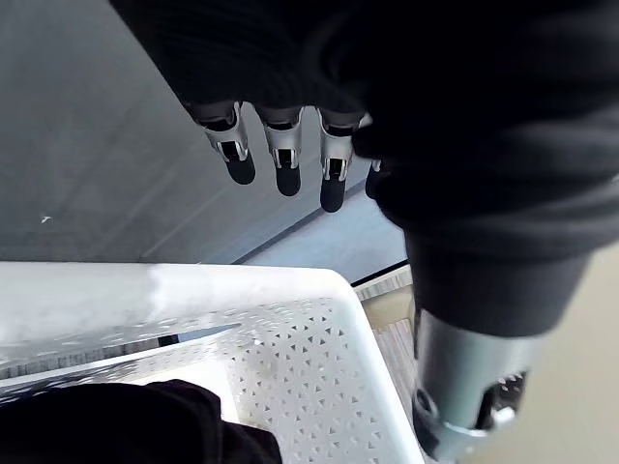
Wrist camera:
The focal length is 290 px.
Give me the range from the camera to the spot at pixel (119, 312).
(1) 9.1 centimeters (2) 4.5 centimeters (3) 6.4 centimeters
1

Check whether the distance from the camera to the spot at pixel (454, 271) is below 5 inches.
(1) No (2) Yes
2

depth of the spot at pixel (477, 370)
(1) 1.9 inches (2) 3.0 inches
2

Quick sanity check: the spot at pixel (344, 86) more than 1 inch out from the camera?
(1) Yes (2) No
1

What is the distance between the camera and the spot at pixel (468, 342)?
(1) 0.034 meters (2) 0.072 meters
2

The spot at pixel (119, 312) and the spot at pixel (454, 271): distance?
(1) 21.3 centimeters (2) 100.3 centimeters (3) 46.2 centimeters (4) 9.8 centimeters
4

